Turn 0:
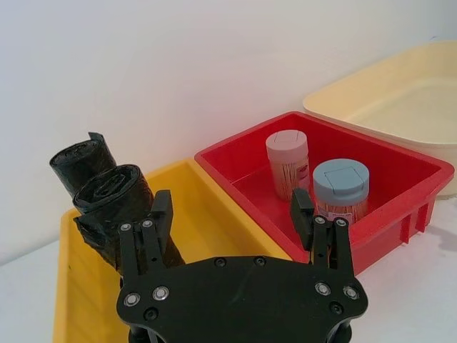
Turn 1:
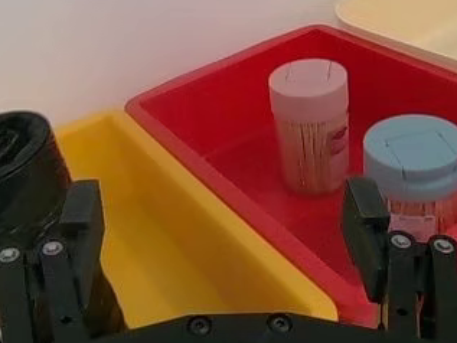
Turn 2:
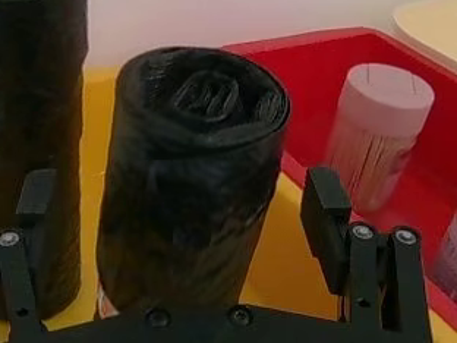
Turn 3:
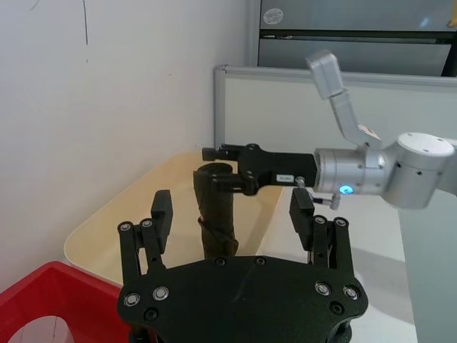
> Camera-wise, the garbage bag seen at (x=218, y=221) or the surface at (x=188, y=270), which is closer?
surface at (x=188, y=270)
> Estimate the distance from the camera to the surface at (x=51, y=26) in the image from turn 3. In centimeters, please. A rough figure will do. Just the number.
35
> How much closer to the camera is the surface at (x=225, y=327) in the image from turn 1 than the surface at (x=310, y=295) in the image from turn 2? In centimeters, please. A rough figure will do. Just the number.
17
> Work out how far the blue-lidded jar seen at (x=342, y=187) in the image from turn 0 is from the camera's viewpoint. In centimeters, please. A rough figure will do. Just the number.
26
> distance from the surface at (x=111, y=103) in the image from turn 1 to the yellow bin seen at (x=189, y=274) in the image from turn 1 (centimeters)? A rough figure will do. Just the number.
17
